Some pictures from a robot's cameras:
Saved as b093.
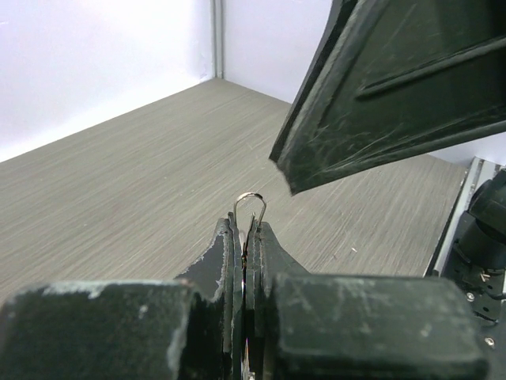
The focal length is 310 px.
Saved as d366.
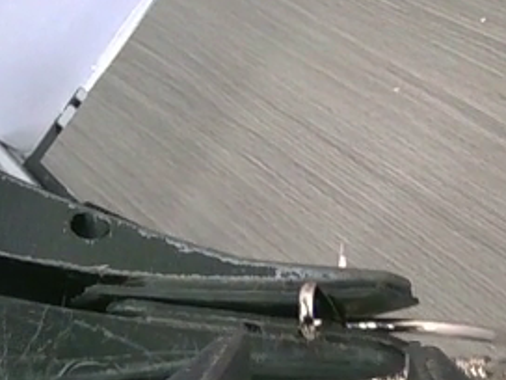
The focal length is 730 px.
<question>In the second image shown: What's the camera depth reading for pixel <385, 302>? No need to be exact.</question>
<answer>About 18 centimetres from the camera.</answer>
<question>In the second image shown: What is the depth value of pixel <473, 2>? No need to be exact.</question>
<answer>The camera is 49 centimetres from pixel <473, 2>.</answer>
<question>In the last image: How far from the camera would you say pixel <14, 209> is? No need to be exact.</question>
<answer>The depth is 18 centimetres.</answer>
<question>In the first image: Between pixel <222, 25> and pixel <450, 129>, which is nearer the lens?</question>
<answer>Pixel <450, 129> sits closer.</answer>
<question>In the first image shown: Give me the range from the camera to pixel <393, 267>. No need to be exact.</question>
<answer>Roughly 43 centimetres from the viewpoint.</answer>
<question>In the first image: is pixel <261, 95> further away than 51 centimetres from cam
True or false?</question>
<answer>True</answer>
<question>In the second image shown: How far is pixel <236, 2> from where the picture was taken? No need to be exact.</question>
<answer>It's roughly 62 centimetres from the lens.</answer>
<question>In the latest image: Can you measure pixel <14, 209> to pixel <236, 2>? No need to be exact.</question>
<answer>Approximately 47 centimetres.</answer>
